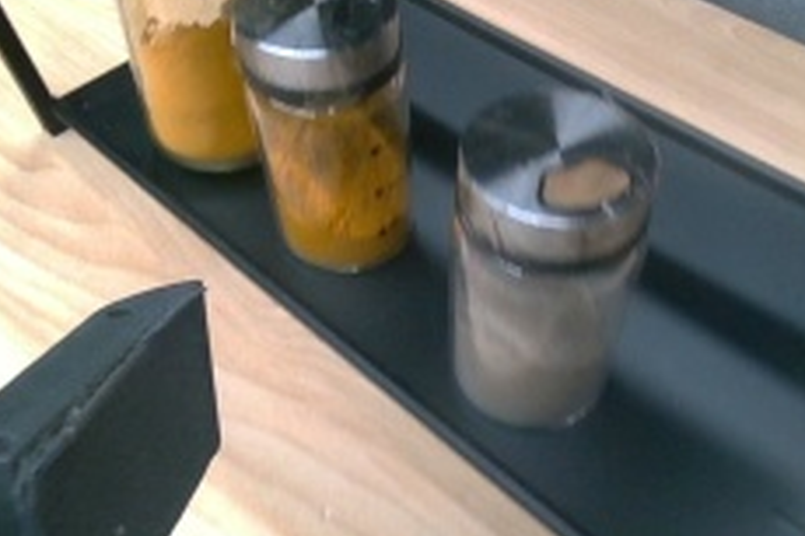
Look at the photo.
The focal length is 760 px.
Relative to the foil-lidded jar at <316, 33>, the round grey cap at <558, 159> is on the right in the image.
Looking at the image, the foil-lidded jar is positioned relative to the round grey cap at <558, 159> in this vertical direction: up.
